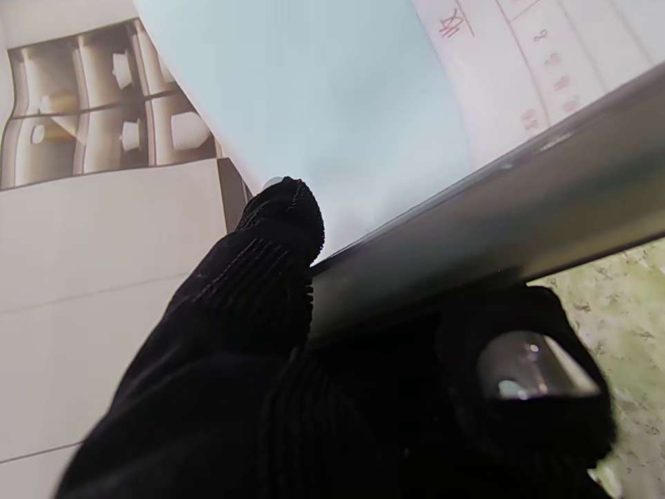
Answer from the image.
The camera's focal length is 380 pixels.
Looking at the spot at <1, 187> and the spot at <25, 418>, the one further back is the spot at <1, 187>.
The spot at <100, 324> lies at roughly 0.634 meters from the camera.
Seen from the camera, the spot at <161, 124> lies at a depth of 0.771 meters.
From the camera's viewpoint, the farther of the spot at <641, 370> and the spot at <24, 276> is the spot at <24, 276>.
Straight-line distance, the spot at <127, 139> to the spot at <161, 124>: 0.073 meters.
Along the camera's viewing axis, the spot at <127, 139> is 0.757 meters out.
The spot at <1, 187> and the spot at <25, 418> sit about 0.425 meters from each other.
